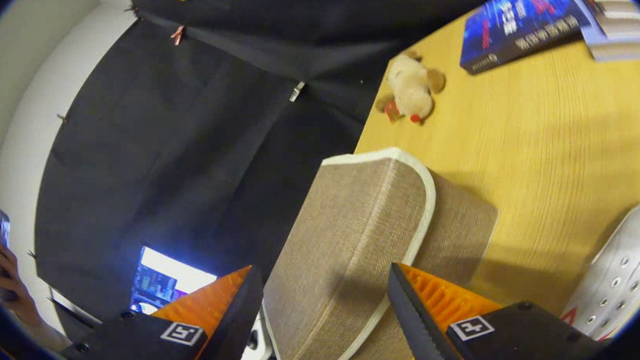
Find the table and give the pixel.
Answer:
[561, 135]

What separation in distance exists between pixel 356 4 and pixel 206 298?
0.86 meters

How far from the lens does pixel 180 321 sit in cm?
7.8

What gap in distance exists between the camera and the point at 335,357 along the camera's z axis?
0.606 feet

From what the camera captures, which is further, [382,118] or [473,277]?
[382,118]

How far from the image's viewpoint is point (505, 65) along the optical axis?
0.30m

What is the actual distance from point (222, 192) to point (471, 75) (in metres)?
1.00

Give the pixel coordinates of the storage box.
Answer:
(359, 252)

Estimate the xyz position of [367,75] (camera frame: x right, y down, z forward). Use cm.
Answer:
(19.6, -48.9, 95.7)

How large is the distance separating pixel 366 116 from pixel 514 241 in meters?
0.96

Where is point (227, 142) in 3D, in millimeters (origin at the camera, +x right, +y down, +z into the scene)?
(-401, -184, 1048)

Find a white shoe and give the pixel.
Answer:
[624,267]

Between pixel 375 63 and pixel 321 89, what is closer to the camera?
pixel 375 63

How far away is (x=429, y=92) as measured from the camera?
1.578ft

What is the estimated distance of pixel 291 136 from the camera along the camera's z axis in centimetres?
107.9

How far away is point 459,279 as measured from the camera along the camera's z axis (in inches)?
9.16

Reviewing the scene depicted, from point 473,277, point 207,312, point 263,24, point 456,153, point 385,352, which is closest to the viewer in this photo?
point 207,312

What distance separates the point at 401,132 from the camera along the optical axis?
54.1cm

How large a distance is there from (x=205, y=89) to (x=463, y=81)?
1067 mm

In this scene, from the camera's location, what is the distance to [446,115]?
1.364 ft
